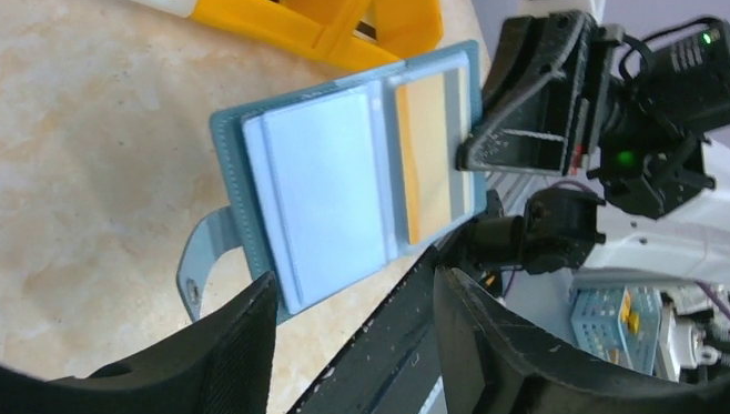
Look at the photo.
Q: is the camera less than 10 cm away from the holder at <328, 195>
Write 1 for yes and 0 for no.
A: 0
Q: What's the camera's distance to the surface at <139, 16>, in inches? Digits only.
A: 12.4
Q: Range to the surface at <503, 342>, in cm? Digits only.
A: 9.2
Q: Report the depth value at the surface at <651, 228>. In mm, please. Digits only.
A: 486
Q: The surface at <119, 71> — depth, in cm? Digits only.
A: 29.9
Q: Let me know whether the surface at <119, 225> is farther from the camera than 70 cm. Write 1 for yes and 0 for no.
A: 0
